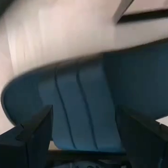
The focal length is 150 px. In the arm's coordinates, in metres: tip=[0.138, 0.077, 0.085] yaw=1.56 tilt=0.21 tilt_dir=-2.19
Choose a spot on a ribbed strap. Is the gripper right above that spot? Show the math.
Ribbed strap: pixel (80, 105)
Going straight down, the gripper lands at: (87, 94)
Offset right in the picture ~ -0.007 m
Offset up in the picture ~ -0.012 m
Picture right, in the arm's axes = (cos(yaw), sin(yaw)) = (cos(1.56), sin(1.56)) = (0.011, 1.000)
Picture up, in the arm's axes = (-sin(yaw), cos(yaw)) = (-1.000, 0.011)
Move = offset right * picture right + offset up * picture up = -0.007 * (0.011, 1.000) + (-0.012) * (-1.000, 0.011) = (0.012, -0.007) m
Goal = tip + move = (0.138, 0.077) + (0.012, -0.007) = (0.150, 0.070) m
Distance to move = sqrt(0.012**2 + (-0.007)**2) = 0.014 m
Lined up (within 0.02 m)? 0.014 < 0.02, so yes
